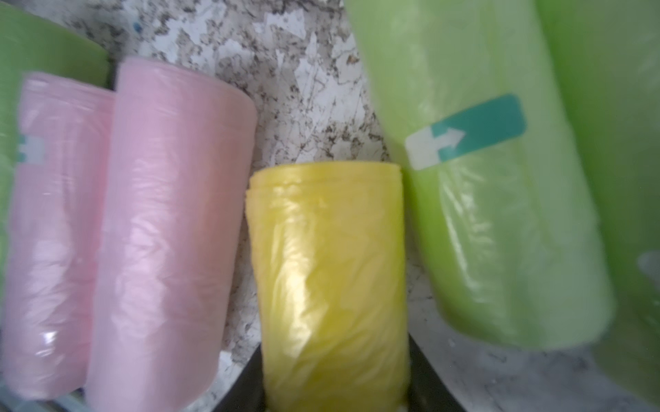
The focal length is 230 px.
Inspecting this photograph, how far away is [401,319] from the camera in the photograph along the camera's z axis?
0.220 ft

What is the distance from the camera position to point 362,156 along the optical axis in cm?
11.1

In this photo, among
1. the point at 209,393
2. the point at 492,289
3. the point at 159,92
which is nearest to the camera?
the point at 492,289

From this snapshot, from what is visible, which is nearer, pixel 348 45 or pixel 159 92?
pixel 159 92

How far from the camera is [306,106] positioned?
0.380ft

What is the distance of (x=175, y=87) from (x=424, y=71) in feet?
0.263

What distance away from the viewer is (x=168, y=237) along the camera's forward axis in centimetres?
8.5

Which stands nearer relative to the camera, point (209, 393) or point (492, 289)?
point (492, 289)

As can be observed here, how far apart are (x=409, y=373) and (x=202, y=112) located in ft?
0.338

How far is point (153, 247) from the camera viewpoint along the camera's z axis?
85 millimetres

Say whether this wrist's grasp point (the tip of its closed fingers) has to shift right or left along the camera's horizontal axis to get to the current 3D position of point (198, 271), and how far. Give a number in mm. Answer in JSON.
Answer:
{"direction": "left", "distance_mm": 54}

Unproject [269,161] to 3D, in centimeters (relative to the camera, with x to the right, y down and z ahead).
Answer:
(-3.2, -2.1, 12.0)

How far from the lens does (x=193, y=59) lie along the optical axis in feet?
0.416

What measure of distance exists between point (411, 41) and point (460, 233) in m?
0.050

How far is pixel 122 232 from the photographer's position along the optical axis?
8.5 cm

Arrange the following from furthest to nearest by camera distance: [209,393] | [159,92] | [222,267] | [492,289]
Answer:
[209,393] > [222,267] > [159,92] > [492,289]

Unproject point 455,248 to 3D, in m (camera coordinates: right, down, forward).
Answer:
(0.033, 0.011, 0.062)

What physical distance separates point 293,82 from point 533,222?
0.110 metres

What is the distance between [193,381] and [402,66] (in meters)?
0.139

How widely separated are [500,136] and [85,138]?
0.142 meters

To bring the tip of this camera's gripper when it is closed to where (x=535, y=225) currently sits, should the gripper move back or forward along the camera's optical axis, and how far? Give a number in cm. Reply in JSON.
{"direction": "back", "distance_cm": 4.0}

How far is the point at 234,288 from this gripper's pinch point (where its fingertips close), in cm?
6.4

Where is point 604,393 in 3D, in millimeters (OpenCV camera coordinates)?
(114, 74, 97)

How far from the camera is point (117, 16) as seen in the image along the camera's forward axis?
5.32 inches

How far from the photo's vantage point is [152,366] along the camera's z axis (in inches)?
3.52

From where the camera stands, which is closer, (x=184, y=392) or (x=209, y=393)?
(x=184, y=392)

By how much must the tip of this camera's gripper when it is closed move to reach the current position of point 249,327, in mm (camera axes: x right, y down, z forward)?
(-46, 13, 33)
